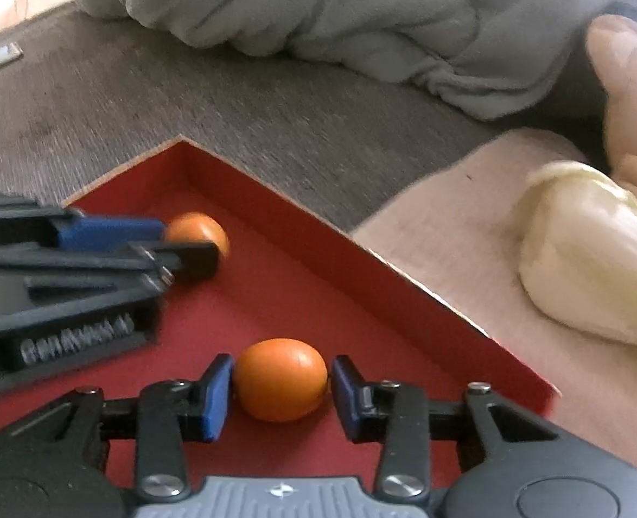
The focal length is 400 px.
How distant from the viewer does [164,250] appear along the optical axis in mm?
146

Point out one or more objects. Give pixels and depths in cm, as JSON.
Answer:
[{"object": "red tray", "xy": [368, 259], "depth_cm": 17.9}]

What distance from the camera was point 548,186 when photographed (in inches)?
7.65

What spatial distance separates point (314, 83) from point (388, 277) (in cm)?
24.1

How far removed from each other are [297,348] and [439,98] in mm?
313

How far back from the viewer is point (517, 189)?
10.79 inches

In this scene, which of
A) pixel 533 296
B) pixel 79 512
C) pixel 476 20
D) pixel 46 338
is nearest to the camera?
pixel 79 512

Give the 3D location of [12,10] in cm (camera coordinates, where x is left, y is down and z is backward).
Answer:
(109.7, -94.2, -96.3)

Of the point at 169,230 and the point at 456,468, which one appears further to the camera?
the point at 169,230

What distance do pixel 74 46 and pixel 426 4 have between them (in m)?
0.420

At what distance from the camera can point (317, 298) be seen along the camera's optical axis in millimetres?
197

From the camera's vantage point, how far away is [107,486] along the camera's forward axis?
5.0cm

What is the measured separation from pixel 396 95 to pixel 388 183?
13.0 centimetres

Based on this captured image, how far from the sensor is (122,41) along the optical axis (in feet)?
1.312

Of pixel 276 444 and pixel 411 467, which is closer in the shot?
pixel 411 467

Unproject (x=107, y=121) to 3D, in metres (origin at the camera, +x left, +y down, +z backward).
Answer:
(0.170, -0.114, -0.287)

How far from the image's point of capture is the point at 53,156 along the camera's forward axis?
255 mm

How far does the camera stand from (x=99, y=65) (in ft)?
1.169
